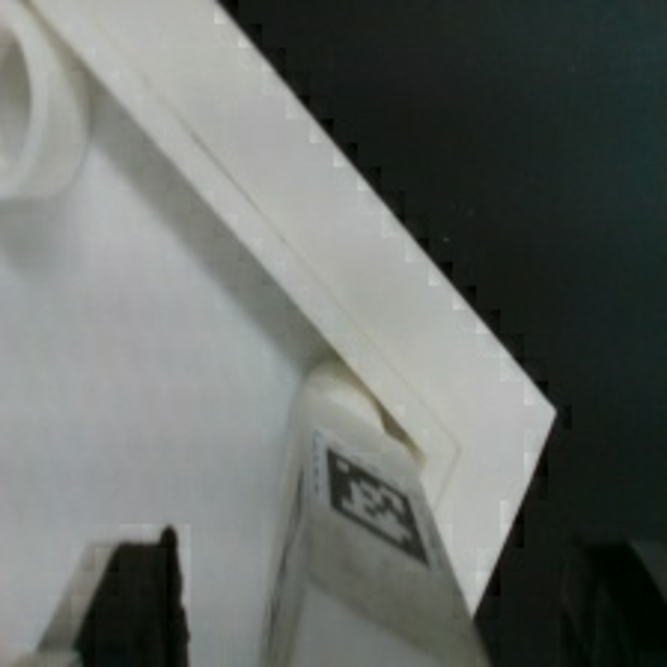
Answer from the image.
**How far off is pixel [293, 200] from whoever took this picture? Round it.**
~0.13 metres

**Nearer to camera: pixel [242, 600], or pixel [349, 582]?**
pixel [349, 582]

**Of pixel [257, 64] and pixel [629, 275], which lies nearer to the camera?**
pixel [257, 64]

